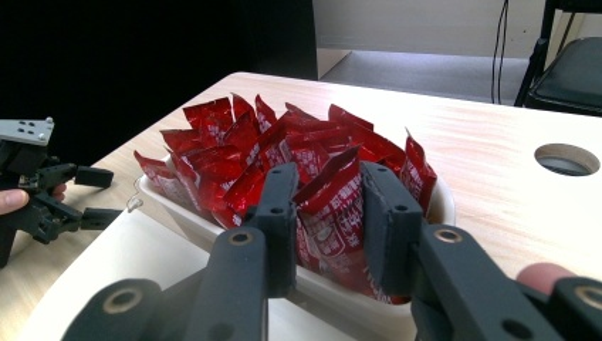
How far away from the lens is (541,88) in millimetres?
797

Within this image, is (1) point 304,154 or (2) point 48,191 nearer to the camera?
(1) point 304,154

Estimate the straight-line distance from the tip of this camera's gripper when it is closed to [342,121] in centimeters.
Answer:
3.4

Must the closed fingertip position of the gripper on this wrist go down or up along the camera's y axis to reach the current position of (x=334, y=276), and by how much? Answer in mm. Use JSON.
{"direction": "down", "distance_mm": 23}

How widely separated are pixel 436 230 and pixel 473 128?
34.8cm

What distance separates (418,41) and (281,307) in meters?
1.613

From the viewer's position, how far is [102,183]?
0.414 meters

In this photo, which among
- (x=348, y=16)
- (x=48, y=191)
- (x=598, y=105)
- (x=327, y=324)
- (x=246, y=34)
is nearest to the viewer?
(x=327, y=324)

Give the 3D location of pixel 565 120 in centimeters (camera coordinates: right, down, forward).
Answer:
(29.8, -5.7, 34.3)

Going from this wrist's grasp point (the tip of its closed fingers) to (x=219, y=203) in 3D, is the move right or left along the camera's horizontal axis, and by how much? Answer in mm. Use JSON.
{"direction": "left", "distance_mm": 45}

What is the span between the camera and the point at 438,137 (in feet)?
1.197

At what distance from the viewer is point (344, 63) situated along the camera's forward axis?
85.38 inches

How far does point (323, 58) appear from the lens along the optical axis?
207.5cm

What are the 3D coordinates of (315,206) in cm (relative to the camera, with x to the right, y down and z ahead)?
(0.4, 0.9, 8.2)

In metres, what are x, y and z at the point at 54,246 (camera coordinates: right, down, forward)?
(-0.283, 0.087, 0.353)

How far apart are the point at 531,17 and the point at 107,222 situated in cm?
152.4

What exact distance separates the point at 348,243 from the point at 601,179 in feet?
1.058

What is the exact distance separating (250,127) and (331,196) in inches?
3.49

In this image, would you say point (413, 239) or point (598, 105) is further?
point (598, 105)

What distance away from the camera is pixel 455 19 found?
4.327 feet

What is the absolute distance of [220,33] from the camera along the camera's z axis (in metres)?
1.248

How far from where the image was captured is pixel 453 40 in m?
1.374

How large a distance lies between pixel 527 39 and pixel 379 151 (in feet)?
4.938

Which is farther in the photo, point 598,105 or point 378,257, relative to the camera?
point 598,105

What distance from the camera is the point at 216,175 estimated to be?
0.487 feet

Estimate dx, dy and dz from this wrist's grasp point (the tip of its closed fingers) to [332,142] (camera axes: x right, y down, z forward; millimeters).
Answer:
(4, -20, 12)

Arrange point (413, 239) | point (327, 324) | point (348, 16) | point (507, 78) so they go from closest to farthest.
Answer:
point (413, 239) → point (327, 324) → point (507, 78) → point (348, 16)
